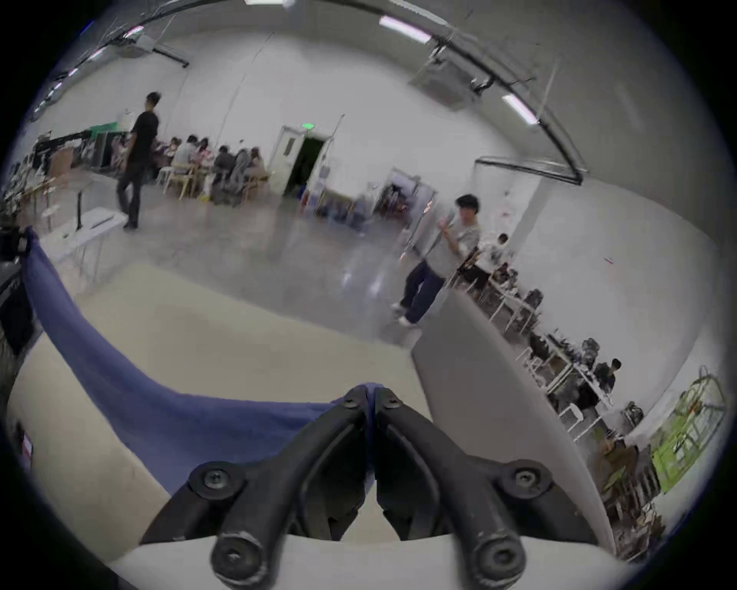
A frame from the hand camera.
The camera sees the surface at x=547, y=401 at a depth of 49.3cm.
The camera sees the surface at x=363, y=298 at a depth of 284.7cm.
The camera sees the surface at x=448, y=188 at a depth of 631.8cm.
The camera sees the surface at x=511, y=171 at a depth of 603.2cm.
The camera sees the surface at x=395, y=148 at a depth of 551.6cm.
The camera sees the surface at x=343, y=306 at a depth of 246.2cm.
